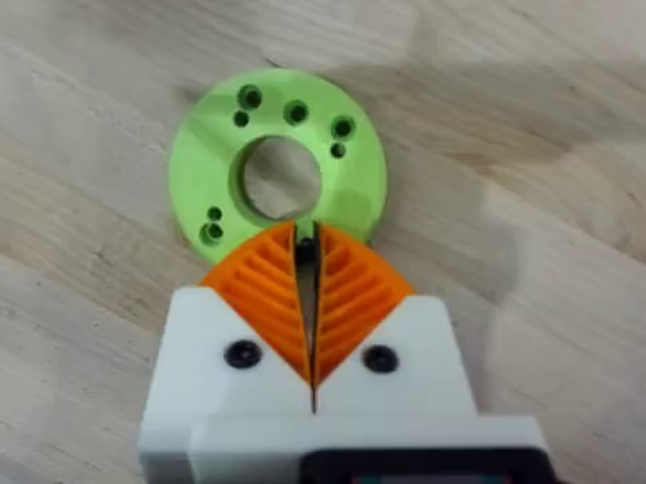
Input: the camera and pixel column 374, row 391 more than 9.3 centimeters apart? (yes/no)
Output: yes
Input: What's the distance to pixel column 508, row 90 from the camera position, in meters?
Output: I'd estimate 0.212 meters.
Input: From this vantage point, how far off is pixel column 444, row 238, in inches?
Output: 8.8 inches.
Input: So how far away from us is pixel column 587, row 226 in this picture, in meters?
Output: 0.221 meters.
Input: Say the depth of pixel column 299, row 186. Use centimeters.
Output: That's 21.7 centimeters.
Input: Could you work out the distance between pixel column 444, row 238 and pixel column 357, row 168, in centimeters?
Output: 5.6 centimeters
